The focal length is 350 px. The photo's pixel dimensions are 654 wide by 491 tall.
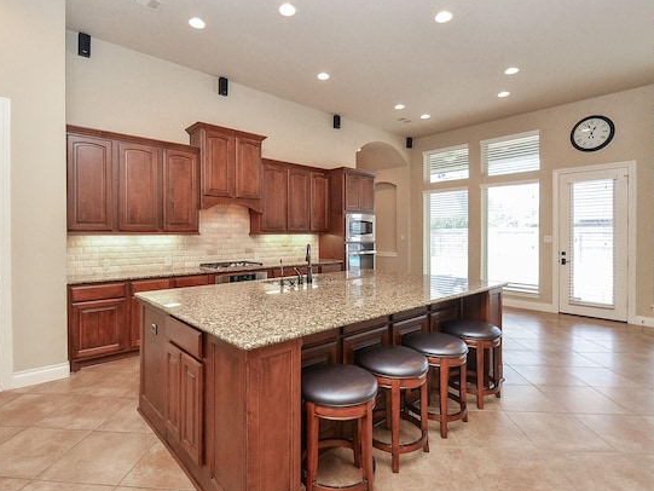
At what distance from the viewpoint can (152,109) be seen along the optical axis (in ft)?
13.8

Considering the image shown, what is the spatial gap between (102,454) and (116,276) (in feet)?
6.47

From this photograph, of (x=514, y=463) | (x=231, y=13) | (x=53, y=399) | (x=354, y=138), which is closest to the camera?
(x=514, y=463)

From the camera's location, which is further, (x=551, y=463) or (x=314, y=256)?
(x=314, y=256)

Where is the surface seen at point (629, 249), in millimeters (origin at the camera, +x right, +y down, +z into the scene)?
(4447, 59, 5351)

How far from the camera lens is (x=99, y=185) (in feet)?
11.5

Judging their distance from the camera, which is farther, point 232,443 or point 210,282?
point 210,282

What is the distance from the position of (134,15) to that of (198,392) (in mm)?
3623

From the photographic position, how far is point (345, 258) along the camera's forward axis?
19.1ft

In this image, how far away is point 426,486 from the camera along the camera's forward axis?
6.17 feet

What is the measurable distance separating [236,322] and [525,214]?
624 centimetres

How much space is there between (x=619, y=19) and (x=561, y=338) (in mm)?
3567

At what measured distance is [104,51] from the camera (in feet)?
12.5

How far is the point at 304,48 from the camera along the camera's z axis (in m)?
4.00

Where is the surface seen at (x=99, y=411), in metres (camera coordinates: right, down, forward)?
(-1.70, 1.24, 2.57)

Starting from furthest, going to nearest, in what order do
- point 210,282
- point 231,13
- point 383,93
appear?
point 383,93
point 210,282
point 231,13

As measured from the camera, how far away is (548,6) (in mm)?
3285

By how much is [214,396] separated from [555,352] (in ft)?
13.0

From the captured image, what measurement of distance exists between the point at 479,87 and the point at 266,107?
10.3 ft

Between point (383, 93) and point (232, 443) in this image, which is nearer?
point (232, 443)

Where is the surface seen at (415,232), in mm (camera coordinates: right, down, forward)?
(1967, -288, 7951)

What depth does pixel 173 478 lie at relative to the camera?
1.89 m

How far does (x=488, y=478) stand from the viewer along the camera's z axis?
1.96 meters
